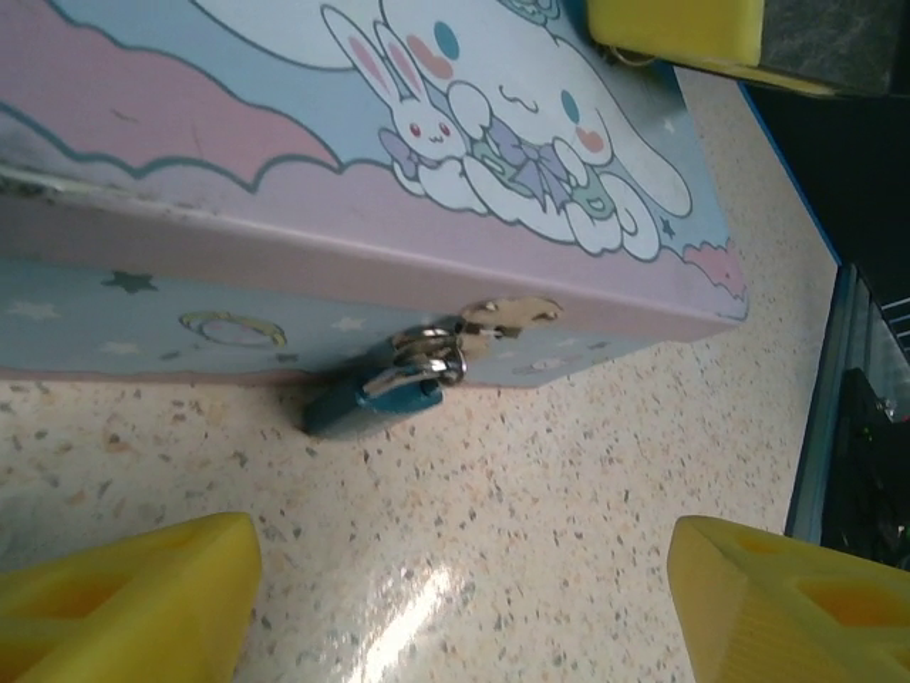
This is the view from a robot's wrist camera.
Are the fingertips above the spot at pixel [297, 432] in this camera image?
no
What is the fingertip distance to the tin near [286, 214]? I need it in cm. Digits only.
6.0
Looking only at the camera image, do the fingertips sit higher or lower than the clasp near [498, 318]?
lower
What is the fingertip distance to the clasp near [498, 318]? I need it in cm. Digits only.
4.1
